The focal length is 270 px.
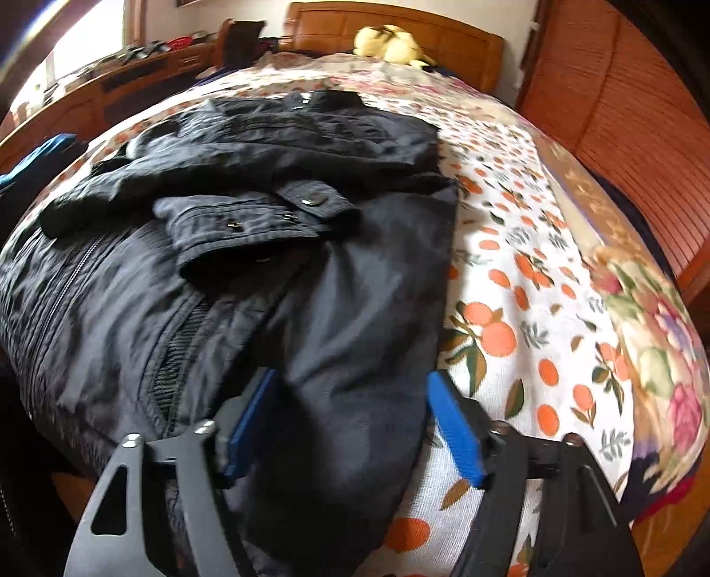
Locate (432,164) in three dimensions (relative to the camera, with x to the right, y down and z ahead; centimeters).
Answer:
(9.2, -16.2, 27.8)

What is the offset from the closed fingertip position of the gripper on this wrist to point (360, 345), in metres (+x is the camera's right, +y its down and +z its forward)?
(0.002, -0.017, 0.001)

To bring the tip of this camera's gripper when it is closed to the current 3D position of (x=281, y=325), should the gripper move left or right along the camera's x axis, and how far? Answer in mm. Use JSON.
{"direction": "left", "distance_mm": 36}

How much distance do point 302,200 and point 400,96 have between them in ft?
2.54

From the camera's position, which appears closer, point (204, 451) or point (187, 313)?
point (204, 451)

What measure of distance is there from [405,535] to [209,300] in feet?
0.48

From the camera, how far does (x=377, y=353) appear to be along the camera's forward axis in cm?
12.9

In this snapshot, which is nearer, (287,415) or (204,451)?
(204,451)

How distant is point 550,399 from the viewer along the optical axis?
0.430ft

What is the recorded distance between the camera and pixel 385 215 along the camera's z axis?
7.98 inches

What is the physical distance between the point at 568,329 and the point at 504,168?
34.3cm

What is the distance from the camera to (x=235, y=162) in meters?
0.19

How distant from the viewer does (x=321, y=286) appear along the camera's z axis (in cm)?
15.2

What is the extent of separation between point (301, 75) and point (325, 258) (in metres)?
1.12

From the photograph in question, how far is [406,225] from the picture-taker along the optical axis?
0.20 m

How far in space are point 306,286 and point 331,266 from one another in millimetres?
21

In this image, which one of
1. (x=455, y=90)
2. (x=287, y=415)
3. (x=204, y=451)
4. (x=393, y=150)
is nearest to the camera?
(x=204, y=451)

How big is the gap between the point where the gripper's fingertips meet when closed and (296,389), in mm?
30

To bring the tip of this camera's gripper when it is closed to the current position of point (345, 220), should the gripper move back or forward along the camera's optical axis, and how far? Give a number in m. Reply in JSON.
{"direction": "forward", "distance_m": 0.056}

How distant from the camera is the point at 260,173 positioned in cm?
19.4

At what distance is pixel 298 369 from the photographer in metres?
0.12

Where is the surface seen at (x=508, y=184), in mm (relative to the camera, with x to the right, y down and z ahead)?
(238, -184, 340)

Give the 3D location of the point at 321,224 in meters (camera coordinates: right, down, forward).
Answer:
(-0.021, -0.054, 0.180)

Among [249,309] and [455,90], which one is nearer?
[249,309]

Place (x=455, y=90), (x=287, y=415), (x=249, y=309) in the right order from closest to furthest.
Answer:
(x=287, y=415) → (x=249, y=309) → (x=455, y=90)

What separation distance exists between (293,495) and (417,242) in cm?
16.9

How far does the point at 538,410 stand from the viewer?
0.13 metres
